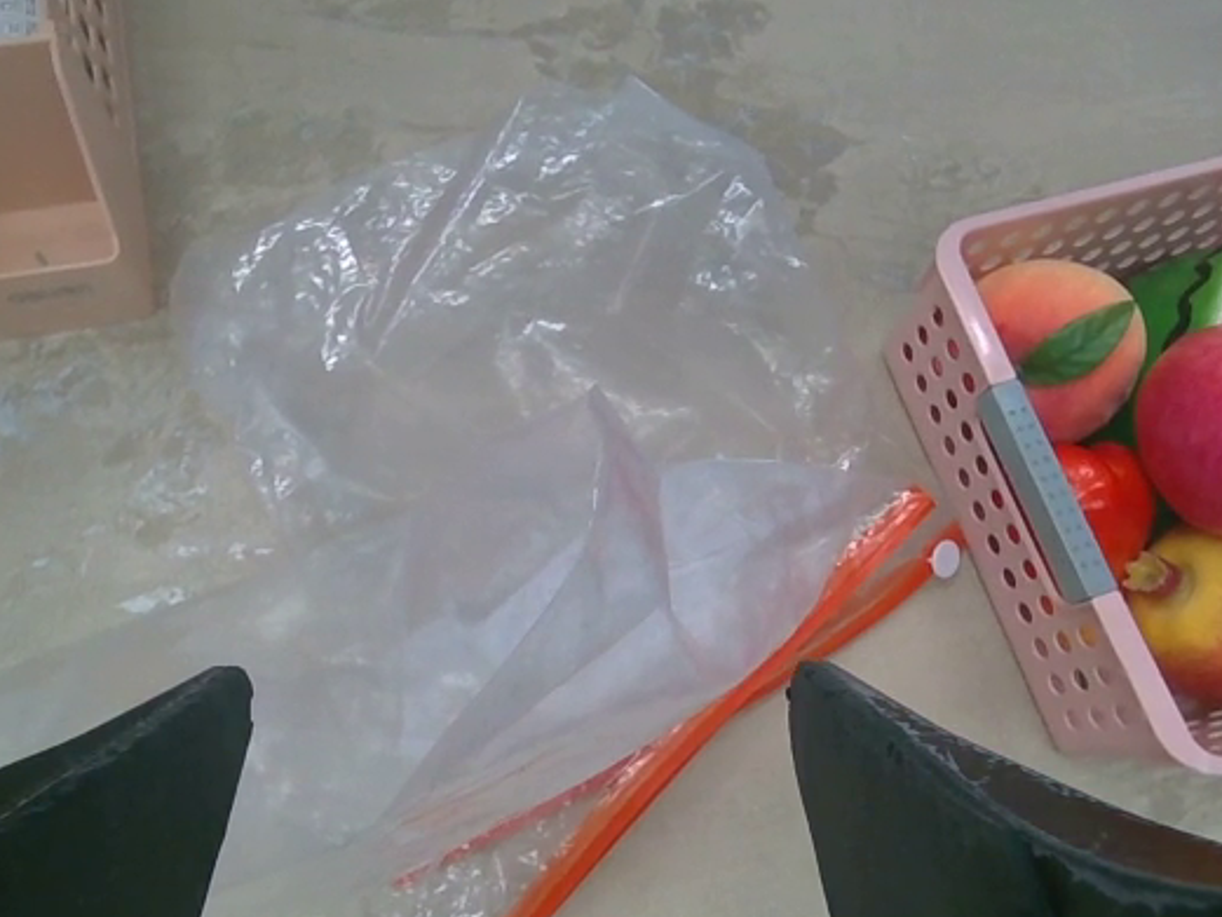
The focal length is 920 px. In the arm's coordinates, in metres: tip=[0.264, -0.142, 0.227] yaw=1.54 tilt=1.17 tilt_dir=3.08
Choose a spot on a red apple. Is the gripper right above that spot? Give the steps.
Red apple: pixel (1220, 409)
Where the gripper would land: (498, 777)
Error right in the picture ≈ 0.227 m
Error up in the picture ≈ 0.107 m
Picture right, in the arm's axes = (cos(yaw), sin(yaw)) = (cos(1.54), sin(1.54)) = (0.031, 1.000)
Picture up, in the arm's axes = (-sin(yaw), cos(yaw)) = (-1.000, 0.031)
Move = error right · picture right + error up · picture up = 0.227 · (0.031, 1.000) + 0.107 · (-1.000, 0.031) = (-0.100, 0.230) m
Goal = tip + move = (0.264, -0.142) + (-0.100, 0.230) = (0.164, 0.088) m
Distance to move = √((-0.100)² + 0.230²) = 0.251 m
Lined up (within 0.02 m)? 0.251 ≥ 0.02, so no
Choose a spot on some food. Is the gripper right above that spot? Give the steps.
Food: pixel (1068, 327)
Where the gripper would land: (498, 777)
Error right in the picture ≈ 0.201 m
Error up in the picture ≈ 0.152 m
Picture right, in the arm's axes = (cos(yaw), sin(yaw)) = (cos(1.54), sin(1.54)) = (0.031, 1.000)
Picture up, in the arm's axes = (-sin(yaw), cos(yaw)) = (-1.000, 0.031)
Move = error right · picture right + error up · picture up = 0.201 · (0.031, 1.000) + 0.152 · (-1.000, 0.031) = (-0.146, 0.206) m
Goal = tip + move = (0.264, -0.142) + (-0.146, 0.206) = (0.118, 0.064) m
Distance to move = √((-0.146)² + 0.206²) = 0.252 m
Lined up (within 0.02 m)? 0.252 ≥ 0.02, so no
